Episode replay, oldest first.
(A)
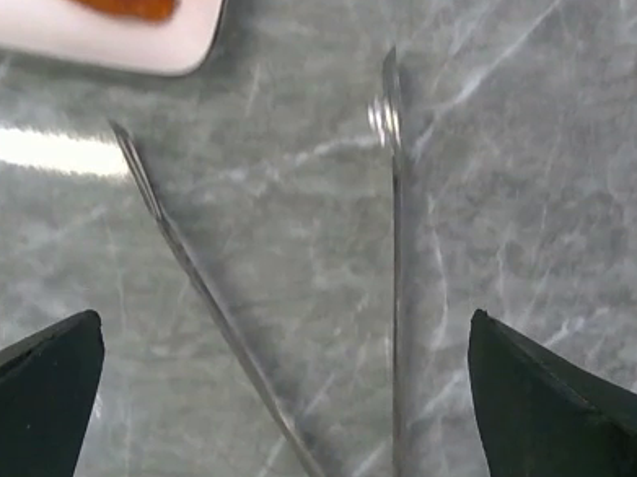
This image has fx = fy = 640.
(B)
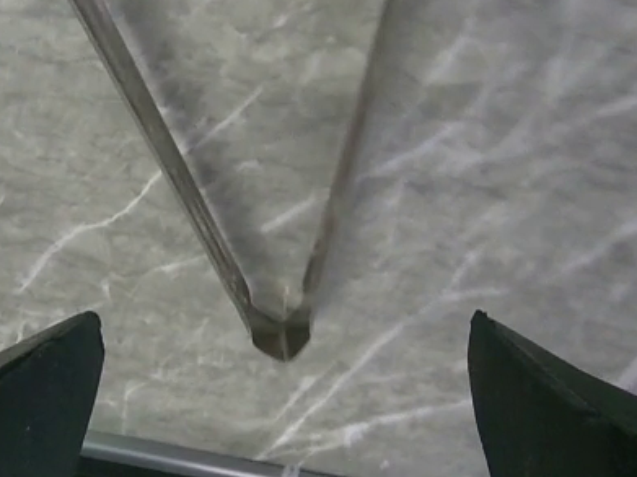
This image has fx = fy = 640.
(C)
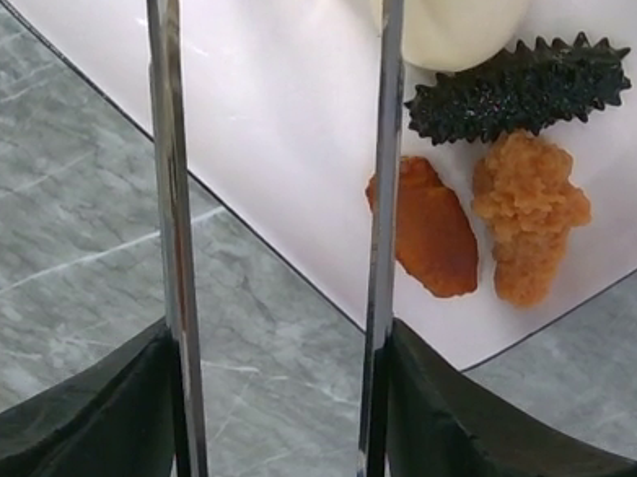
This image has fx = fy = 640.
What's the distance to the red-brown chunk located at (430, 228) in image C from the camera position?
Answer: 24.5 cm
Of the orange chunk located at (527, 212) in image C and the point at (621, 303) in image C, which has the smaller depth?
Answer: the orange chunk located at (527, 212) in image C
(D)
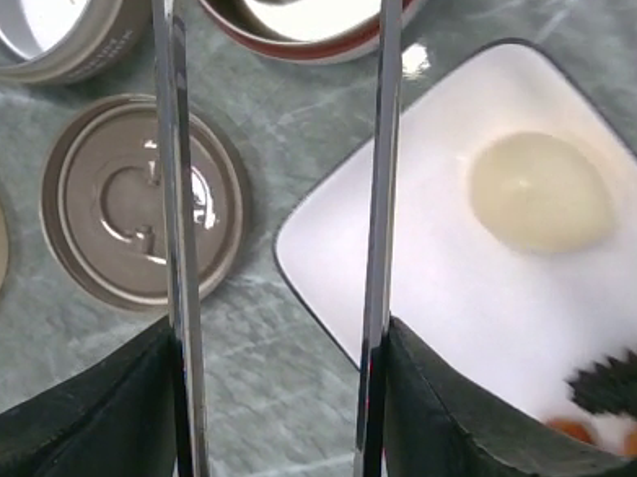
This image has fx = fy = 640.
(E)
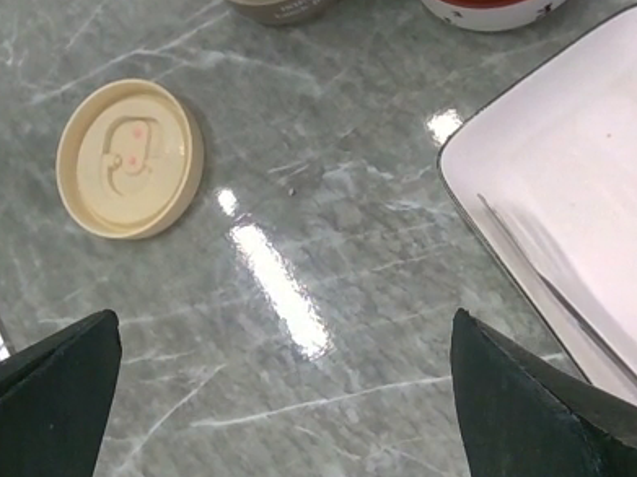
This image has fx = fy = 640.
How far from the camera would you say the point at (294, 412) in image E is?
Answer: 41.5 cm
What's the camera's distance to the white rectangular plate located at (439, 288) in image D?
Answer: 31.3 cm
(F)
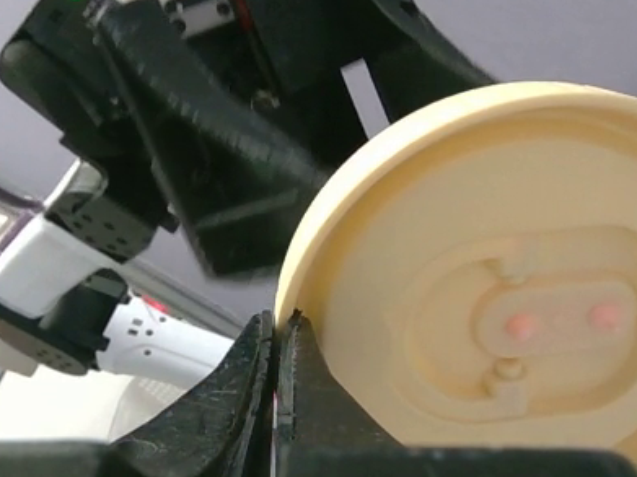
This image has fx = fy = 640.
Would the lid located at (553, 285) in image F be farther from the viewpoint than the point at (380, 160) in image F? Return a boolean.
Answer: true
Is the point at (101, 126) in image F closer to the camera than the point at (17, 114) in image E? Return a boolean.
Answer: true
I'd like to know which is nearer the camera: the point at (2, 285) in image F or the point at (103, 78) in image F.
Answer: the point at (103, 78) in image F
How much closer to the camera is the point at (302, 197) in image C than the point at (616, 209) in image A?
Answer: 10.8 cm
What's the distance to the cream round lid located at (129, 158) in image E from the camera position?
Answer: 47.4 cm
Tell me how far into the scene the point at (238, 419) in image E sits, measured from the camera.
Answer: 42.6 cm
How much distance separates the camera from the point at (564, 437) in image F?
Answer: 16.8 cm
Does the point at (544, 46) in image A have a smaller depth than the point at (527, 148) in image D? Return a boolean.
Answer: false
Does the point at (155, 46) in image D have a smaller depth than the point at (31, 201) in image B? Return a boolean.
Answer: false
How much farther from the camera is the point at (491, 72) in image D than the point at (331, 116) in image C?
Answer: 4.0 cm
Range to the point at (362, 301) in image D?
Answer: 31.6 cm
